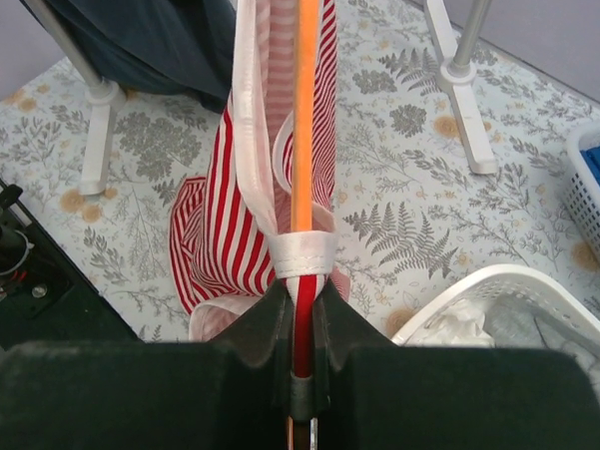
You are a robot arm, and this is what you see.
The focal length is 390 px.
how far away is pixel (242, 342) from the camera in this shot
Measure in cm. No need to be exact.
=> 8 centimetres
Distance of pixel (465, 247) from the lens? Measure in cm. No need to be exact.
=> 52 centimetres
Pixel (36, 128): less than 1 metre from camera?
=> Yes
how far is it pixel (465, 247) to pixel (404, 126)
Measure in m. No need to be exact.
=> 0.21 metres
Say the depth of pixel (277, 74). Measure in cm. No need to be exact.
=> 13 centimetres
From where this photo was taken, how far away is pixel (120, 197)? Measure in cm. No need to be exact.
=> 58 centimetres
